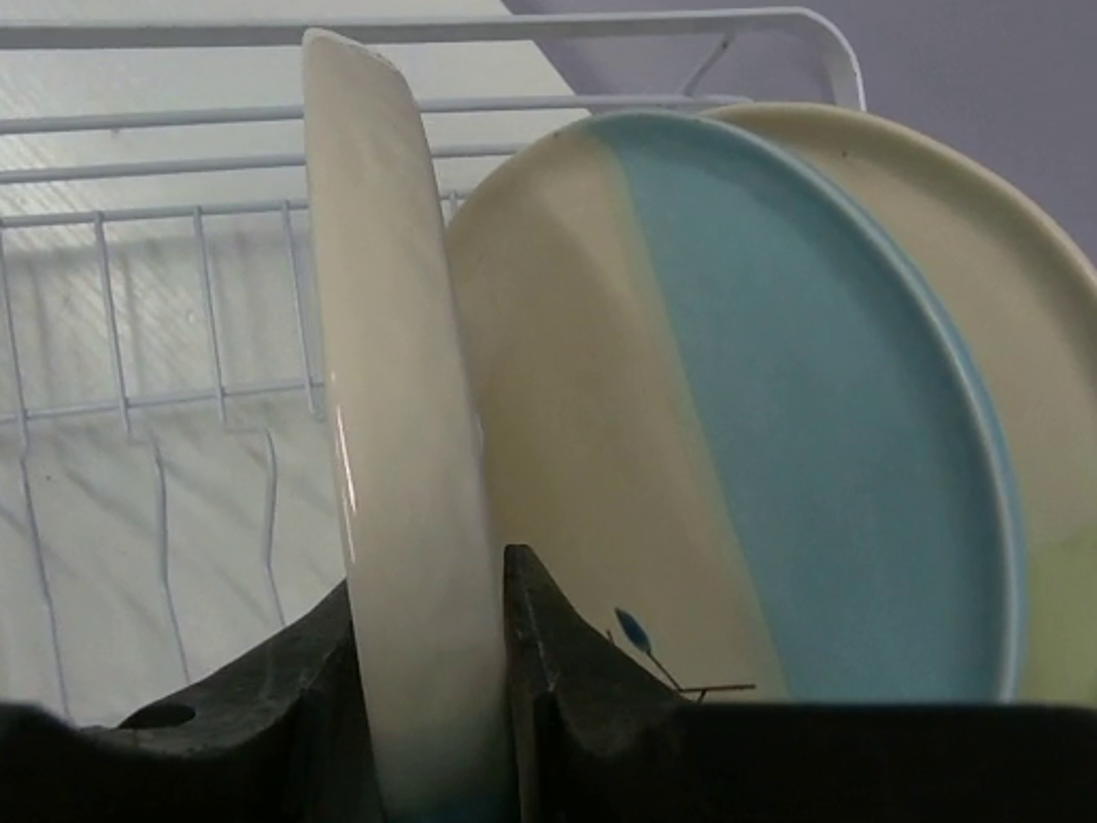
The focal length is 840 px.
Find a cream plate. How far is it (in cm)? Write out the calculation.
Location: (407, 334)
Opposite edges: (340, 506), (484, 489)
Size in pixels = √((484 − 340)² + (506 − 489)²) = 145 px
Physical size ≈ 1.6 cm
Distance from the camera = focal length × physical size ÷ size in pixels = 840 × 1.6 ÷ 145 = 9.3 cm
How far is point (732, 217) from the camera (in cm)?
16.7
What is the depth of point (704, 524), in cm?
16.7
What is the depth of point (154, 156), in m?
0.295
